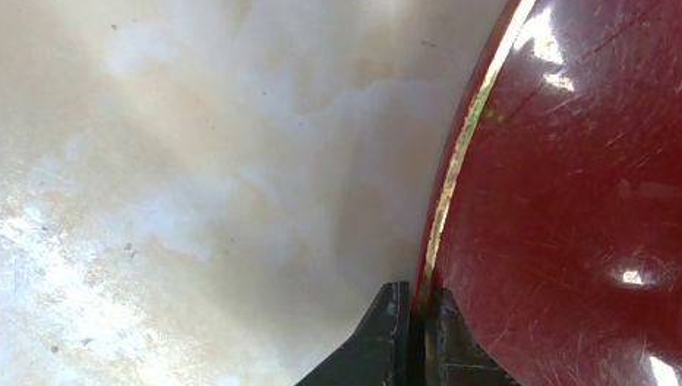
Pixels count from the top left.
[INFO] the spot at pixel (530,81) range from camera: 0.134 meters
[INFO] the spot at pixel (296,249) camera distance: 0.142 meters
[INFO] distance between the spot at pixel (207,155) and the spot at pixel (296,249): 0.028 meters
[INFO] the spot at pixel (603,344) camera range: 0.161 meters
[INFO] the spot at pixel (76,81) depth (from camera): 0.123 meters
